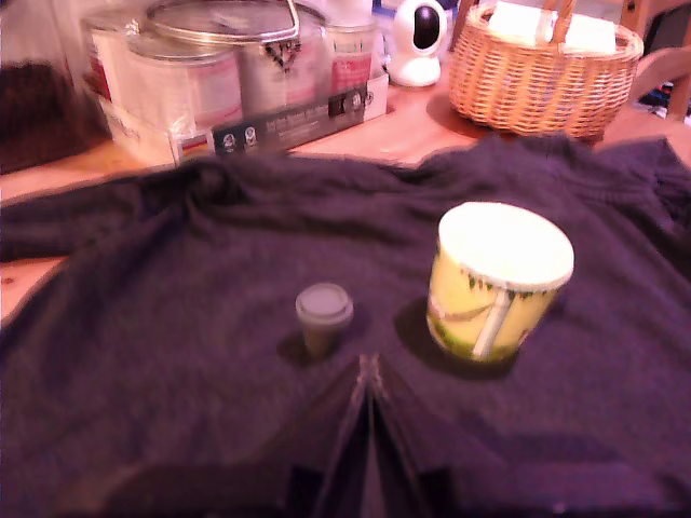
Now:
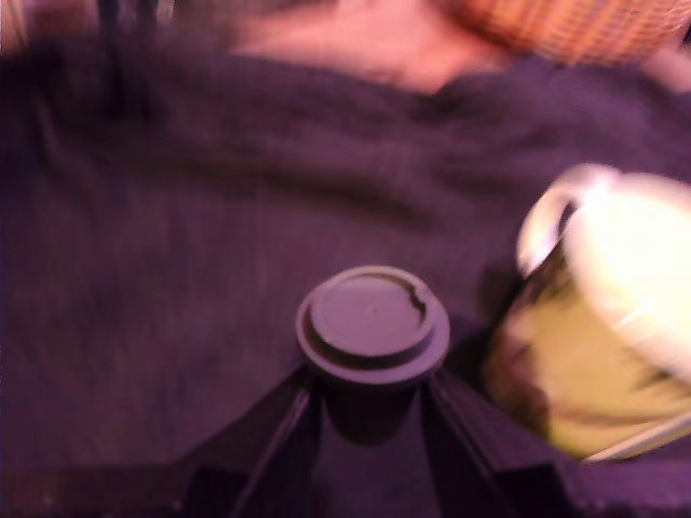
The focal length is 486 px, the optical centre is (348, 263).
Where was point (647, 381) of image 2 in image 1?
[468, 287]
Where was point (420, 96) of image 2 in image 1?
[405, 170]
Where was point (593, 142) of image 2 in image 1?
[519, 187]
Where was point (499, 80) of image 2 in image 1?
[456, 155]
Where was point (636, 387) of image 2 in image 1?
[467, 293]
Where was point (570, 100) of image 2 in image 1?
[505, 162]
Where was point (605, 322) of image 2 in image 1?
[446, 261]
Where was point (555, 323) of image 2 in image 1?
[436, 270]
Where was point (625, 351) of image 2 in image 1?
[455, 273]
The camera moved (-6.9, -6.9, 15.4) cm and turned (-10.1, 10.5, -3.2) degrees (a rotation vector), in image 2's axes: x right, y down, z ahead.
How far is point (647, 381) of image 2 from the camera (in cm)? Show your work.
In image 1: (468, 287)
Lens distortion: small
With the camera's turn undone = (468, 287) rotated by (10.1, -10.5, 3.2) degrees = (378, 205)
Parallax in x = 378 - 647 = -269 px
Pixels from centre = 378 - 348 = 30 px
Depth = (focal length * move right - pixels from centre * move ahead) / parallax = (486 * (-6.9) - 30 * 15.4) / (-269) = (-3353.4 - 462) / (-269) = -3815.4 / (-269) = 14.2 cm
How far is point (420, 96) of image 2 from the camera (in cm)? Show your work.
In image 1: (405, 170)
Lens distortion: small
With the camera's turn undone = (405, 170) rotated by (10.1, -10.5, 3.2) degrees = (324, 79)
Parallax in x = 324 - 420 = -96 px
Pixels from centre = 324 - 348 = -24 px
Depth = (focal length * move right - pixels from centre * move ahead) / parallax = (486 * (-6.9) - (-24) * 15.4) / (-96) = (-3353.4 - (-369.6)) / (-96) = -2983.8 / (-96) = 31.1 cm
